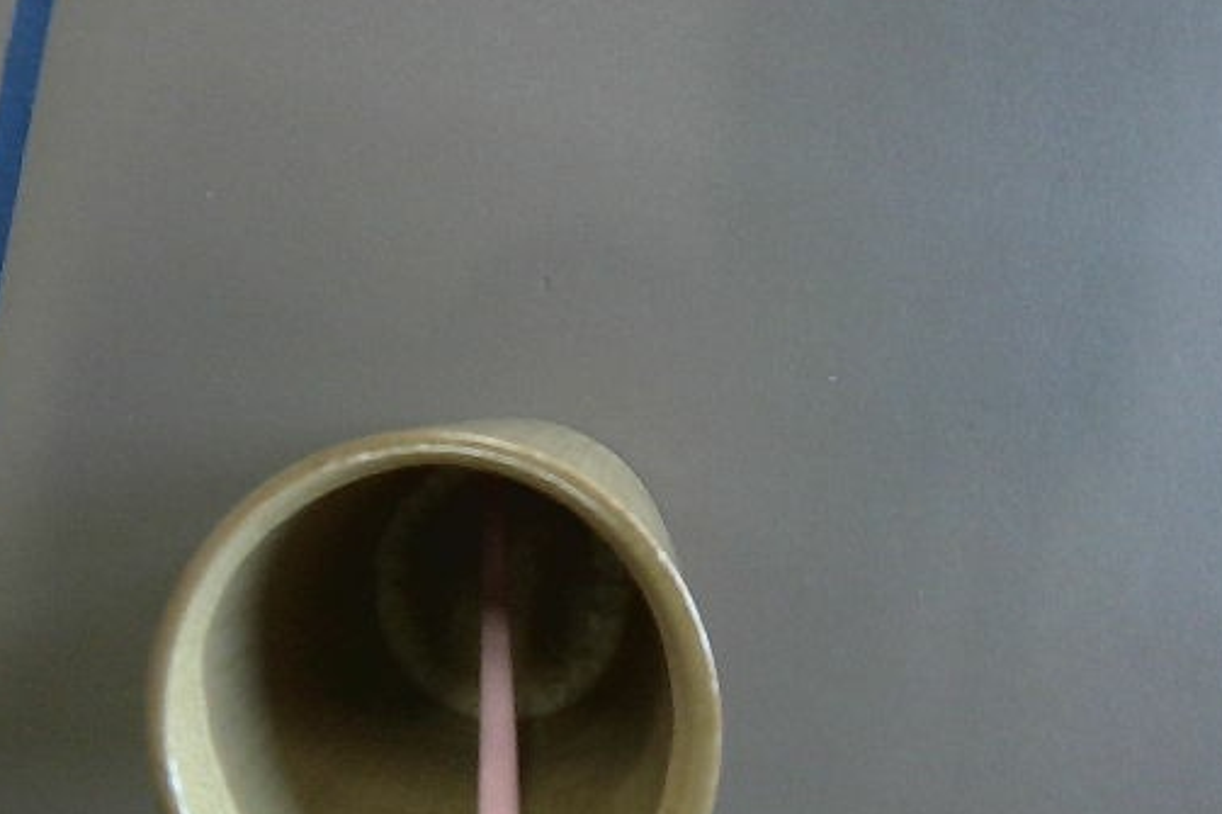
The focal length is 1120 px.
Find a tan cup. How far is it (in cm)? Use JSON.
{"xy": [309, 754], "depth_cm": 20.7}
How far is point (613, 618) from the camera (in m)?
0.28
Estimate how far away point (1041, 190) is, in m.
0.28
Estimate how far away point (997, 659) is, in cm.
28.4
